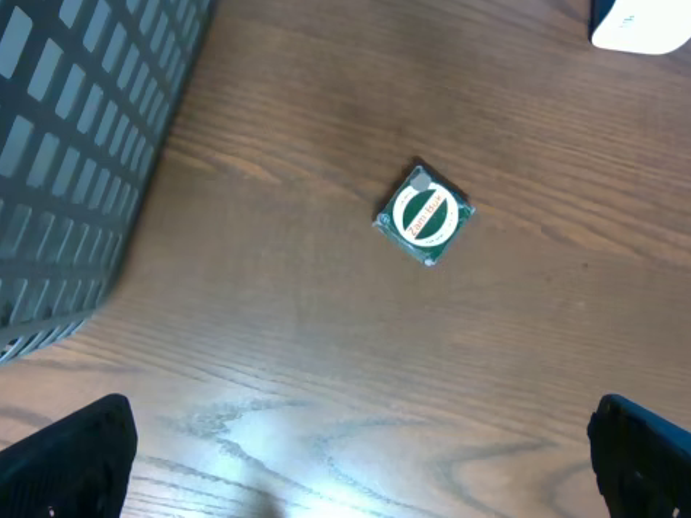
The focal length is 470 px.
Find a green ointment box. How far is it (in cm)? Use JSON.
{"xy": [428, 211], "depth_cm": 40.5}
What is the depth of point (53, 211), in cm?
24.5
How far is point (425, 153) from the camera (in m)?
0.436
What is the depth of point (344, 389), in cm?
41.2
